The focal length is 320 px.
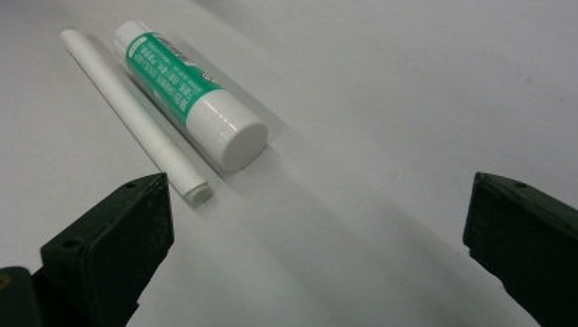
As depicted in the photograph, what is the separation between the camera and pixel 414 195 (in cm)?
13.1

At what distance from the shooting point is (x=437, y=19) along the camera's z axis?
171 millimetres

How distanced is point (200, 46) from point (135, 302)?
0.149 m

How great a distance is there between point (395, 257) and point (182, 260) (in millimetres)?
85

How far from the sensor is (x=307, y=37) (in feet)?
0.578

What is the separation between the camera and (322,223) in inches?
5.13

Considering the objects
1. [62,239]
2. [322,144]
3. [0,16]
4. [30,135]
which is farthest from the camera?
[0,16]

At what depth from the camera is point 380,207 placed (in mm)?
130

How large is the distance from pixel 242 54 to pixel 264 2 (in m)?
0.043

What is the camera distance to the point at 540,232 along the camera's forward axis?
6.8 centimetres

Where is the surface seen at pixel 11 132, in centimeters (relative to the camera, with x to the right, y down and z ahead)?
(-15.0, -1.7, 16.9)

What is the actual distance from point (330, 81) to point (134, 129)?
0.100m

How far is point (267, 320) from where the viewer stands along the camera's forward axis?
117mm

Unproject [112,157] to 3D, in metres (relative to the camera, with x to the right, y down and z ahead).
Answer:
(-0.087, -0.003, 0.155)

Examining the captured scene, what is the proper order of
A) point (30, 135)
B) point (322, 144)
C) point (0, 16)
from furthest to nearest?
point (0, 16) → point (30, 135) → point (322, 144)

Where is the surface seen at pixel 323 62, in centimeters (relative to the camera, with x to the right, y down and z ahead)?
(1.8, -5.3, 16.7)

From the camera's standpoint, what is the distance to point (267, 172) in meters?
0.143

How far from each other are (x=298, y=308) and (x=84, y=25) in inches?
8.41

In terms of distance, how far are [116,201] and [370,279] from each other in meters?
0.091

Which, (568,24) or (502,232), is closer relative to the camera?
(502,232)

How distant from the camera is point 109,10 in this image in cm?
20.6

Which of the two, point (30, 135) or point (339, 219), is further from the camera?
point (30, 135)

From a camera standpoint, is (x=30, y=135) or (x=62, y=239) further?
(x=30, y=135)
